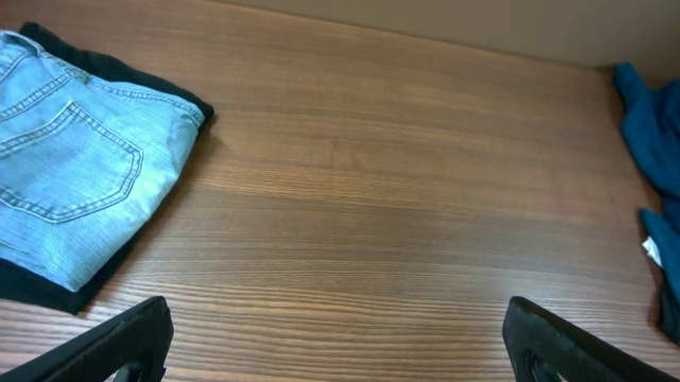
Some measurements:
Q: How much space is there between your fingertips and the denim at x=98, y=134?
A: 16.7 inches
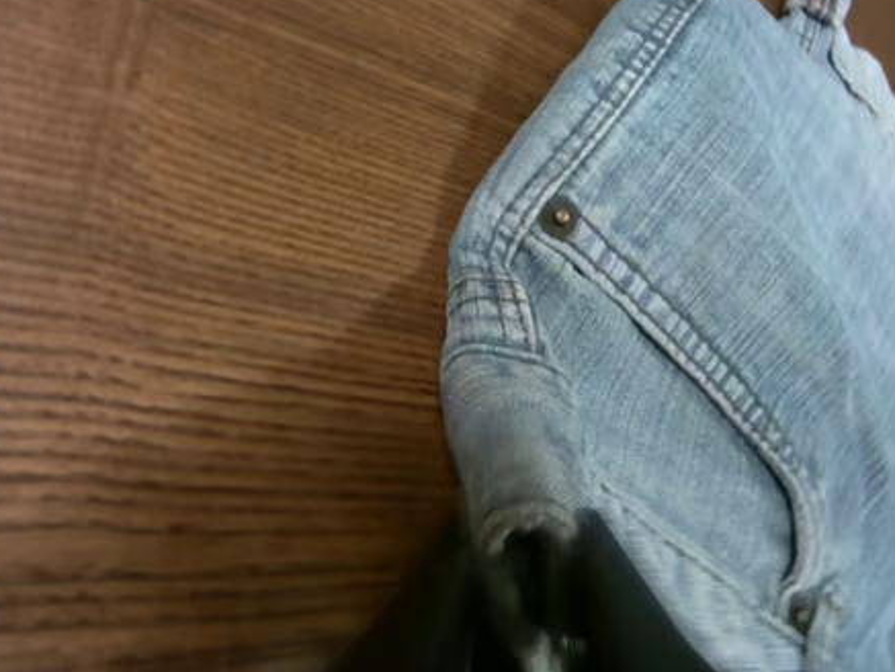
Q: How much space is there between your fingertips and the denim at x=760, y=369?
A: 4.2 inches
